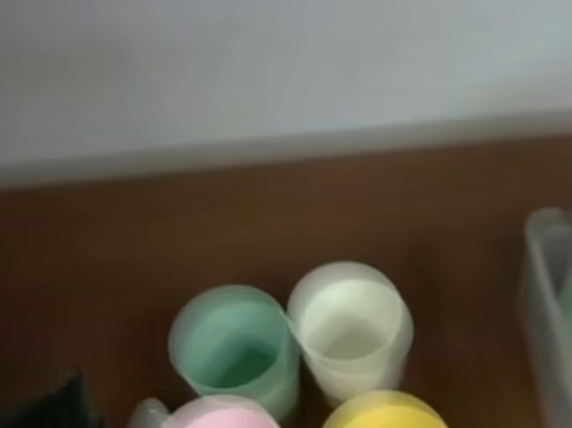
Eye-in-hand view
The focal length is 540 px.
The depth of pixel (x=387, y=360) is 14.0 inches.
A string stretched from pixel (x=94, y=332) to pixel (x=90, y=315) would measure 0.7 inches.
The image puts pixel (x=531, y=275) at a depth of 15.0 inches.
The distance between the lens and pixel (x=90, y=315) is 20.1 inches.
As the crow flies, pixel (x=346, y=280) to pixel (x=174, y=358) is 6.7 inches.
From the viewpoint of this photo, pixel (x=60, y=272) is 21.9 inches away.
